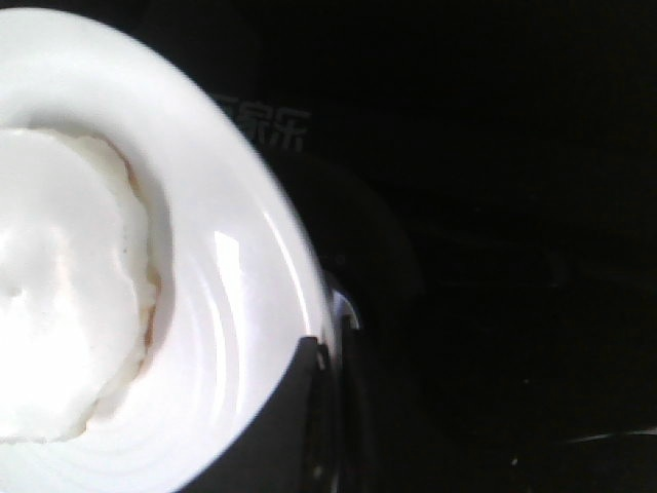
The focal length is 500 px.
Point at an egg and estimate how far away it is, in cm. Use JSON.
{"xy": [78, 292], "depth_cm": 13.5}
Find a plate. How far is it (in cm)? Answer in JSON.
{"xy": [244, 293], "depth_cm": 12.7}
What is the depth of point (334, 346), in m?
0.103
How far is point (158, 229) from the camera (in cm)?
13.4
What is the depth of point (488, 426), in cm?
16.2
